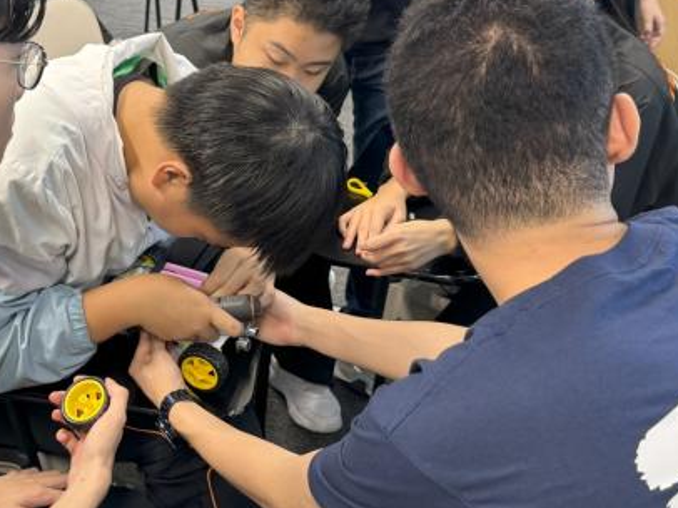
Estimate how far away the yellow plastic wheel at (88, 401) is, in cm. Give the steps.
Edges: (82, 375), (82, 434)
Real size ≈ 8.1 cm
Apparent size = 434 - 375 = 59 px
Focal length ≈ 790 px
Depth = focal length × real size / apparent size = 790 × 8.1 / 59 = 108.5 cm
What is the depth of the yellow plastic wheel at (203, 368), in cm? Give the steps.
Edges: (203, 343), (203, 394)
Real size ≈ 7.8 cm
Apparent size = 394 - 343 = 51 px
Depth = focal length × real size / apparent size = 790 × 7.8 / 51 = 120.8 cm
